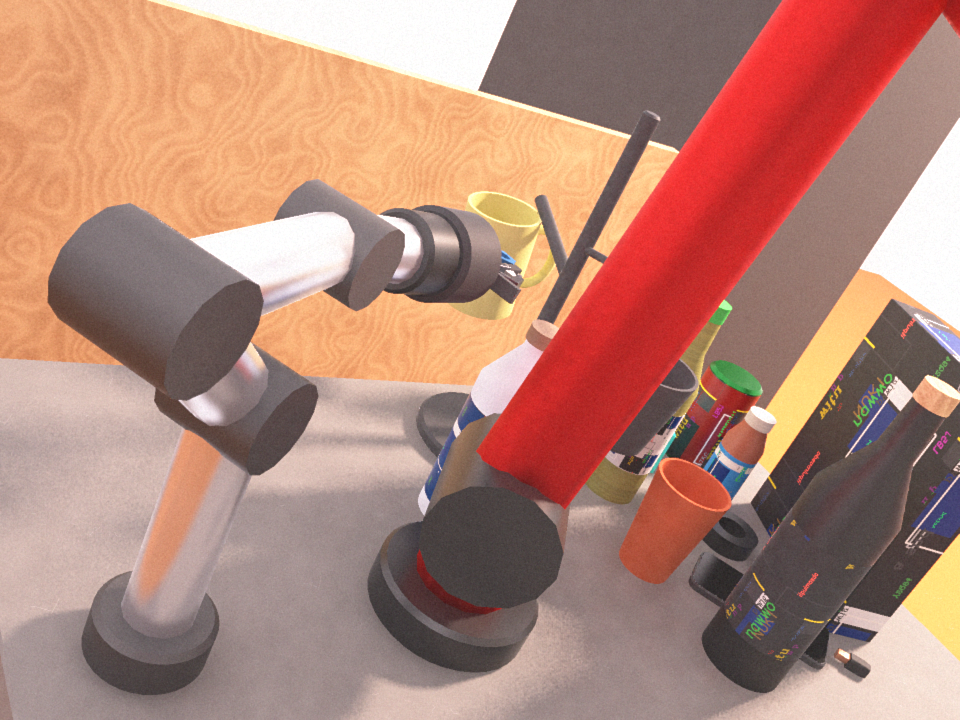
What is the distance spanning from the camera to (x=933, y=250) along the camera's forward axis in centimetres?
568.0

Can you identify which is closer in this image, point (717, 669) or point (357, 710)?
point (357, 710)

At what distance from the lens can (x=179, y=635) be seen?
0.598m

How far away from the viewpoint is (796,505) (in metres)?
0.815

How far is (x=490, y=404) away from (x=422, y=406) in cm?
20.1

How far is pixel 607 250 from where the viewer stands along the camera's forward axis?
144.0 centimetres

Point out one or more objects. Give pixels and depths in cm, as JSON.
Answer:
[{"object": "bottle", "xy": [823, 549], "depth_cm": 78.3}]

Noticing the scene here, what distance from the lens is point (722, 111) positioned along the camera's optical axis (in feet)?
1.879

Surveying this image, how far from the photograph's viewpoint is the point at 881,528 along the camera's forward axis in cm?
76.7

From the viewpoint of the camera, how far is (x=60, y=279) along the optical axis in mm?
396

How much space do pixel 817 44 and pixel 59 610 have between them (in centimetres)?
56.0

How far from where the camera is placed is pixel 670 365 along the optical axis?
640 millimetres

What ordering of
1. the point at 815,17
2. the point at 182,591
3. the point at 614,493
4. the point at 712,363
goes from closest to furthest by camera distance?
the point at 815,17 → the point at 182,591 → the point at 614,493 → the point at 712,363

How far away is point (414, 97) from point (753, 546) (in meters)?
0.617

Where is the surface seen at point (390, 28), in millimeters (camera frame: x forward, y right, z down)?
(3747, -339, -1254)

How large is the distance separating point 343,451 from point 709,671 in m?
0.371

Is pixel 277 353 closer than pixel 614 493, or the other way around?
pixel 614 493

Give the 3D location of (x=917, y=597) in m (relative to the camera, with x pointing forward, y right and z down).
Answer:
(2.485, 1.098, 0.596)
